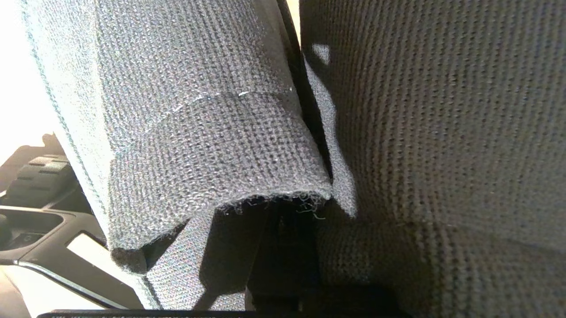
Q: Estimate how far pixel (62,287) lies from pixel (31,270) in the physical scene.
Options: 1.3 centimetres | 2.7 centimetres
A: 2.7 centimetres
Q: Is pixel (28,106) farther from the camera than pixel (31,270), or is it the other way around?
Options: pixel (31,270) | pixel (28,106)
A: pixel (28,106)
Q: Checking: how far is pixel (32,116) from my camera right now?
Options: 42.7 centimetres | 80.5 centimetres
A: 42.7 centimetres
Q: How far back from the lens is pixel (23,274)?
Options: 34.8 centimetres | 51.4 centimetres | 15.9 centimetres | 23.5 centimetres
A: 23.5 centimetres
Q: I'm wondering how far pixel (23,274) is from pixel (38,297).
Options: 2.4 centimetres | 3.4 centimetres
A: 2.4 centimetres
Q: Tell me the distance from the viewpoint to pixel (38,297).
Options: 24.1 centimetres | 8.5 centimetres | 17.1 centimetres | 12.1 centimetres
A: 24.1 centimetres
